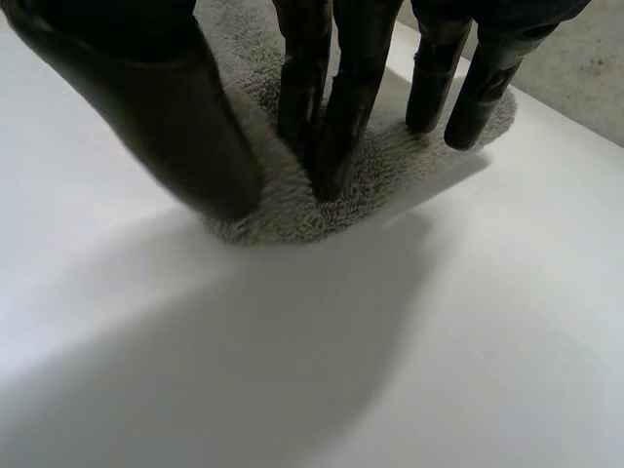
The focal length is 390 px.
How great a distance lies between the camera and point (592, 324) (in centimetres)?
26.9

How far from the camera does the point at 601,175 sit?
0.431m

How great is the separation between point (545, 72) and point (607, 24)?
86mm

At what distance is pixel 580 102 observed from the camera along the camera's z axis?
1.859ft

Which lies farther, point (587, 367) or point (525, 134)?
point (525, 134)

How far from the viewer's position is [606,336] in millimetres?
265

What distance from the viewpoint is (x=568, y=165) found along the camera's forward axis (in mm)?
422

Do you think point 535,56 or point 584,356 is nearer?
point 584,356

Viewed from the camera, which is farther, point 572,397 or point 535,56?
point 535,56

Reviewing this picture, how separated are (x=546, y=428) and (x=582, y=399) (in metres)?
0.039

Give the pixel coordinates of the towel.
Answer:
[390,166]

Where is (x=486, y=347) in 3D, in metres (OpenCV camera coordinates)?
(0.108, 0.071, 0.232)

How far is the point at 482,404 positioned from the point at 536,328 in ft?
0.256

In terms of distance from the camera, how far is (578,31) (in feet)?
1.781

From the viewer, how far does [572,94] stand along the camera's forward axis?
0.569 meters

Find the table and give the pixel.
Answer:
(487, 342)

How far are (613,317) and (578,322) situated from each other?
38 millimetres

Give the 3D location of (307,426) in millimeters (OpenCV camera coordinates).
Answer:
(0, 90, 177)

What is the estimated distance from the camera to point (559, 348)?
0.247 m
